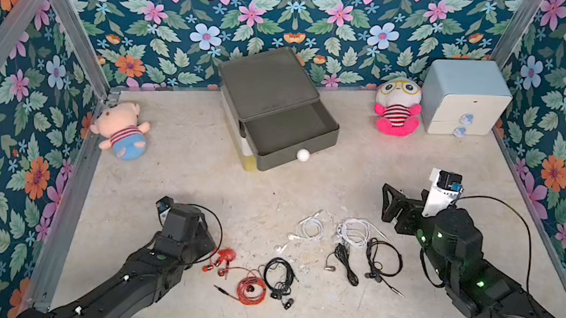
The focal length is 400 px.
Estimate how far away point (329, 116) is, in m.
0.904
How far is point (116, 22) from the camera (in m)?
1.074
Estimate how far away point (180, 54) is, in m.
1.166
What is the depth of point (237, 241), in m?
0.922
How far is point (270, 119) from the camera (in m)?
0.889
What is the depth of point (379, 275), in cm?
86.9
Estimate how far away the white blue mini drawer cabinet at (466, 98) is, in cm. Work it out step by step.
Real size: about 20.0 cm
Edges: (466, 61), (466, 134)
Apparent size = 134 - 61 = 73 px
Distance from the camera = focal length * real size / apparent size = 400 * 20.0 / 73 = 109.6 cm
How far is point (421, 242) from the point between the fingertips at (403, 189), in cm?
14.3
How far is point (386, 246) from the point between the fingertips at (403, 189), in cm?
16.7
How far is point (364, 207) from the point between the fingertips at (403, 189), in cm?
17.3
